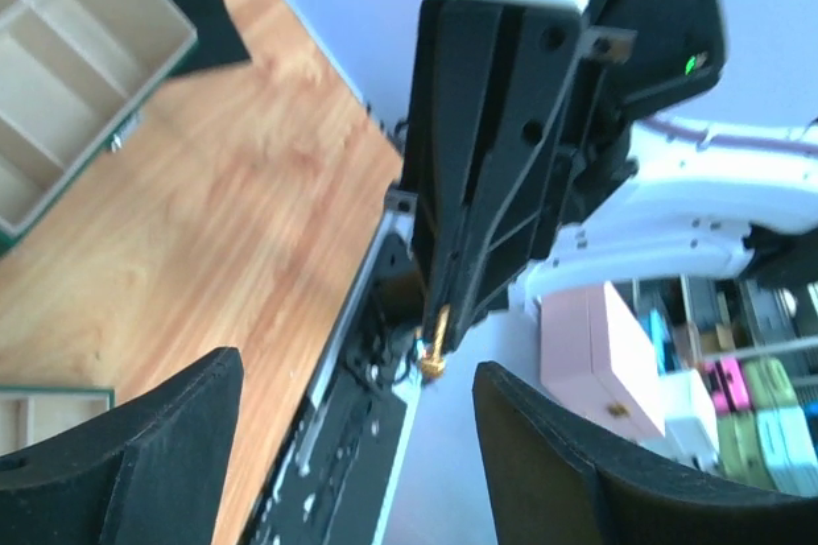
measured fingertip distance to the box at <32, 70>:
355 millimeters
